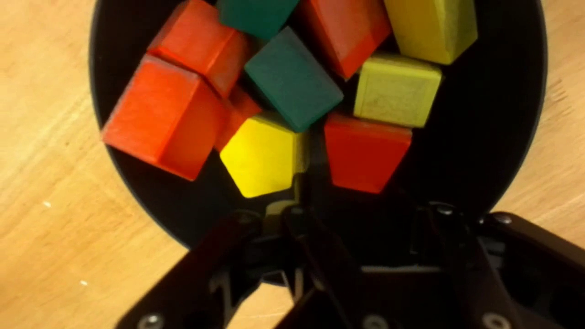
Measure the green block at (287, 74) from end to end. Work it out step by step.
Physical size ≈ 3.8 cm
Endpoints: (264, 46), (321, 116)
Apparent size = √((321 - 264)² + (116 - 46)²) = 90 px
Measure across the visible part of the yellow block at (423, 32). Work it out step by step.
Physical size ≈ 3.3 cm
Endpoints: (393, 32), (477, 32)
Apparent size = 477 - 393 = 84 px
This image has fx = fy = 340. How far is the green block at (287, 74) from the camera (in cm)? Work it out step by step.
Distance = focal length × physical size / apparent size = 340 × 3.8 / 90 = 14.4 cm
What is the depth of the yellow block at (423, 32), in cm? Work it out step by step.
Distance = focal length × physical size / apparent size = 340 × 3.3 / 84 = 13.4 cm
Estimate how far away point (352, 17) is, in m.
0.13
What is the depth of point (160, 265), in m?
0.25
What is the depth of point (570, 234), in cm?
21.5
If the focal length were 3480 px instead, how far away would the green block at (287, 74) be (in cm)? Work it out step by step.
Distance = focal length × physical size / apparent size = 3480 × 3.8 / 90 = 146.9 cm
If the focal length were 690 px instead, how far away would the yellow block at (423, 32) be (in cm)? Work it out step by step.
Distance = focal length × physical size / apparent size = 690 × 3.3 / 84 = 27.1 cm
